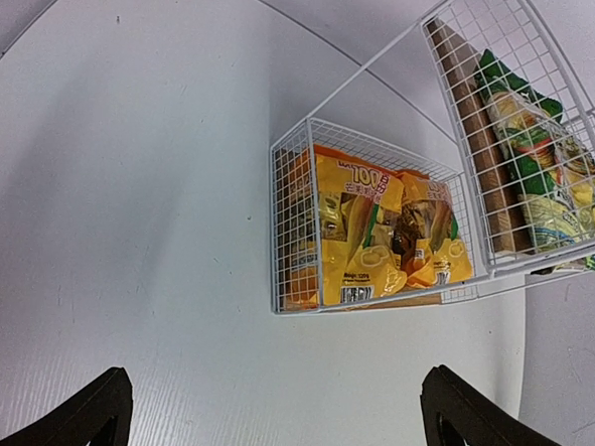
The scene depth at the surface at (24, 115) is 25.5 cm.
Comparing the yellow bags seen at (353, 232) with the surface at (522, 224), the nearer to the camera is the surface at (522, 224).
From the lens, the surface at (253, 26) is about 45.8 cm away.
